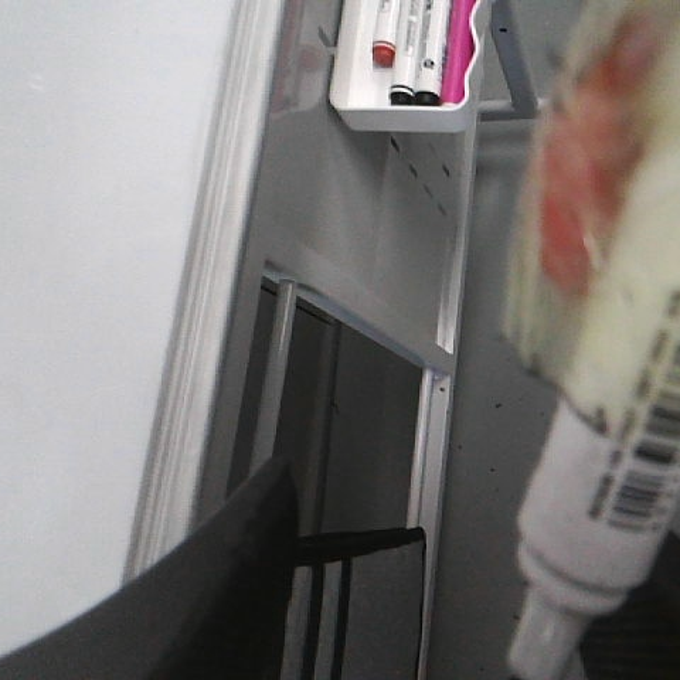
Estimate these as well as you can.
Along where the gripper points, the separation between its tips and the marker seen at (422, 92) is 33.1 cm.
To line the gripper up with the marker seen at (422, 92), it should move 0.0 cm left and 4.8 cm up.
